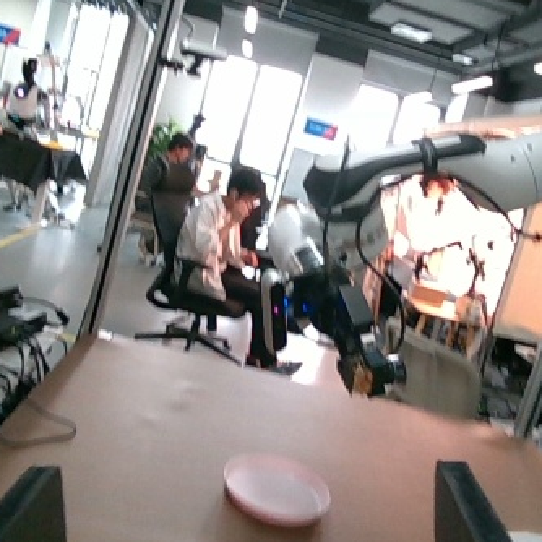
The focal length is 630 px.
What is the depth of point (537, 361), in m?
1.761
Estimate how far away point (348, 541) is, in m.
0.988
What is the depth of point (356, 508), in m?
1.090
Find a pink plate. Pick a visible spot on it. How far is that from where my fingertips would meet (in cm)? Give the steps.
Where the fingertips would meet: pixel (252, 473), depth: about 16.4 cm
Pink plate: pixel (275, 489), depth: about 105.4 cm
Ahead = object depth - fingertip depth = 105.4 - 16.4 = 89.0 cm
Right of the fingertips: about -1.9 cm
Down from the fingertips: about 36.3 cm
Straight-line distance = sqrt(ahead^2 + right^2 + down^2) = sqrt(89.0^2 + (-1.9)^2 + 36.3^2) = 96.1 cm
